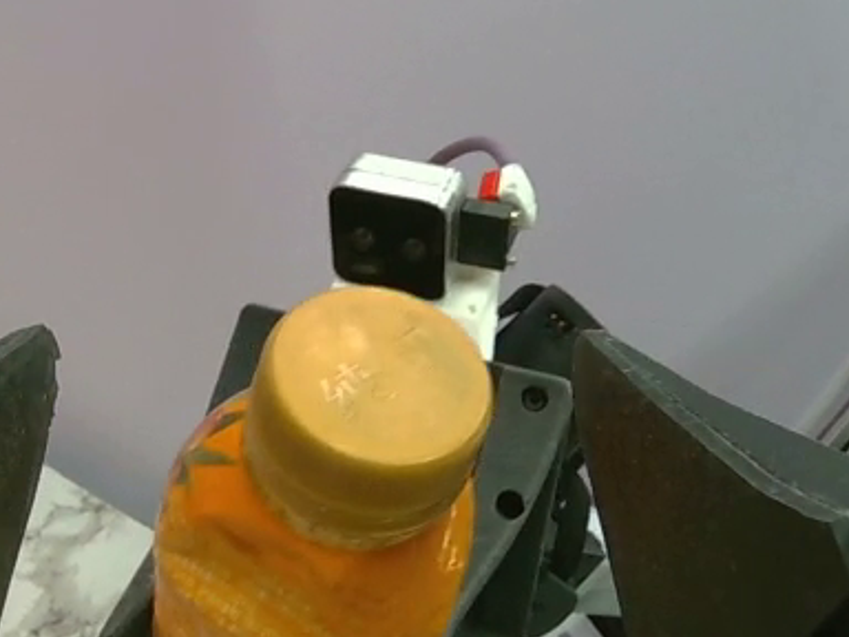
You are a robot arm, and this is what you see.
Input: depth from camera for the orange juice bottle
(in cm) Answer in JSON.
Output: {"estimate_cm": 14.6}
